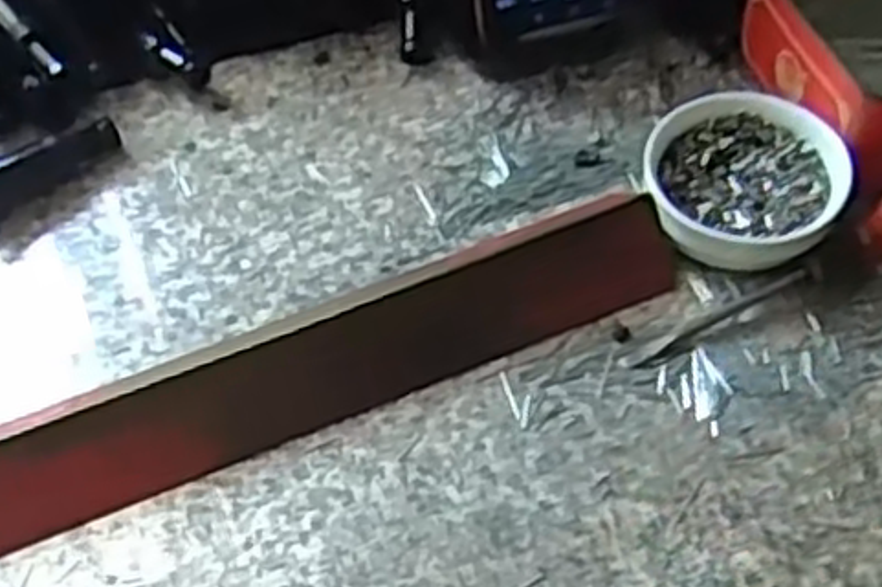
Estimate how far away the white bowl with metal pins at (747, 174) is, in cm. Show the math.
Edges: (642, 181), (854, 181)
True span ≈ 7.8 cm
Span in pixels = 854 - 642 = 212 px
Focal length ≈ 1180 px
Depth = focal length * true span / span in pixels = 1180 * 7.8 / 212 = 43.4 cm
